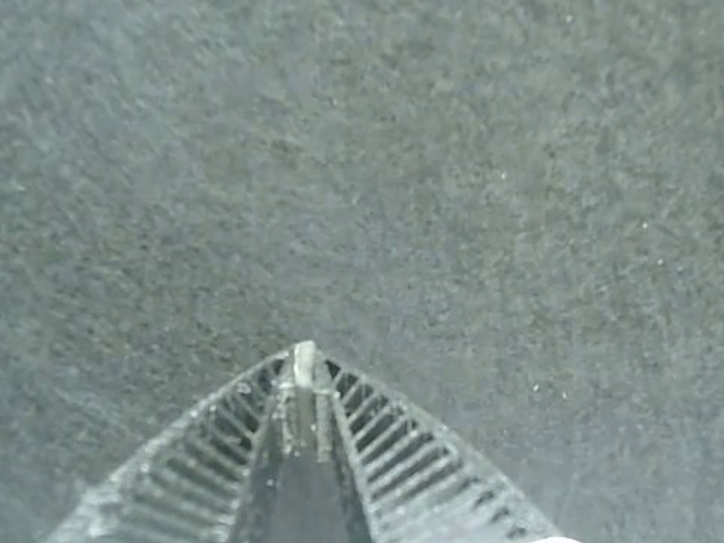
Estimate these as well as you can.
<question>What's the range from the camera to point (654, 62) in inches? A rough figure will do. Tell me briefly.</question>
<answer>It's 5 inches away.</answer>
<question>At what distance from the camera does point (401, 540) appear in inches? A rough figure will do. Tell me briefly.</question>
<answer>It's about 3 inches away.</answer>
<question>In the actual world, point (111, 534) is how far from point (651, 462) in inches? A rough figure will do. Tell me briefly.</question>
<answer>roughly 4 inches</answer>
<question>Which of point (287, 247) and point (111, 534) is at the front, depth-wise? Tell me briefly.</question>
<answer>Point (111, 534) is closer.</answer>
<question>What depth would a depth sensor at the camera report for point (534, 32) in inches? A rough figure will do. Tell me briefly.</question>
<answer>That's 5 inches.</answer>
